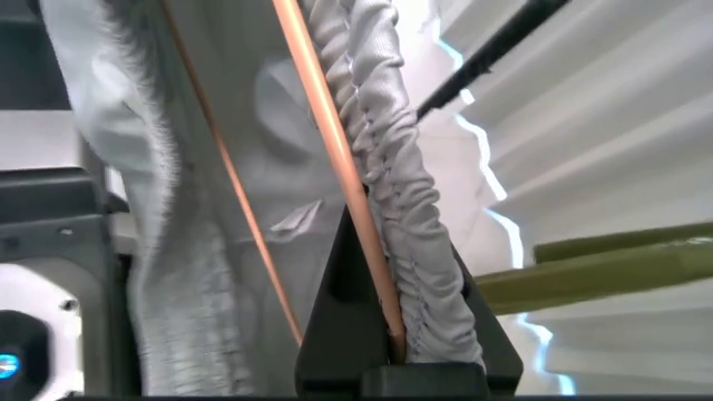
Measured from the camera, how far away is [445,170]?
140.4cm

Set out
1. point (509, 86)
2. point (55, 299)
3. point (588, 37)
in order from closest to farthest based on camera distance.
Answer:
point (55, 299), point (588, 37), point (509, 86)

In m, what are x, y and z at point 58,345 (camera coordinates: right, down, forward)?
(-0.206, 0.101, 0.247)

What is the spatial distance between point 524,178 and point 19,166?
1.416 m

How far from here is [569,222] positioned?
121.8cm

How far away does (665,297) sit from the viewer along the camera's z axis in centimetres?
92.9

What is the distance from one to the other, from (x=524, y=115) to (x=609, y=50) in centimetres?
33.1

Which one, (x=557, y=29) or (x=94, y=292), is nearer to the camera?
(x=94, y=292)

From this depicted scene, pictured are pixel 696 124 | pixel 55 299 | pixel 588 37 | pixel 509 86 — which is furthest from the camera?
pixel 509 86

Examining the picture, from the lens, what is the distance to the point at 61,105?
0.284 metres

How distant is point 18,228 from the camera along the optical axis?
271mm

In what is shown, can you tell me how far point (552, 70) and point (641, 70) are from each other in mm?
275

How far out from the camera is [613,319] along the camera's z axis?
1.059 metres

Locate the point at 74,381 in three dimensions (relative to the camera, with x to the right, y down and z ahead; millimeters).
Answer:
(-192, 124, 243)

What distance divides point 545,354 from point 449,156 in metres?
0.811

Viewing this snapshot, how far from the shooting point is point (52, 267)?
0.868 ft

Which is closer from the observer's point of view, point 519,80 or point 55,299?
point 55,299

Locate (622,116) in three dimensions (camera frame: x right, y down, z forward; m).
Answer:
(0.784, -0.249, 1.031)

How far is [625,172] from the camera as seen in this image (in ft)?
3.383

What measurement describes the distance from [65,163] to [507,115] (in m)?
1.435

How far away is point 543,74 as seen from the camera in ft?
4.070

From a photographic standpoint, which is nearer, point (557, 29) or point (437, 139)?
point (557, 29)

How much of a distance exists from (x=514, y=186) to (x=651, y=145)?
1.591 feet
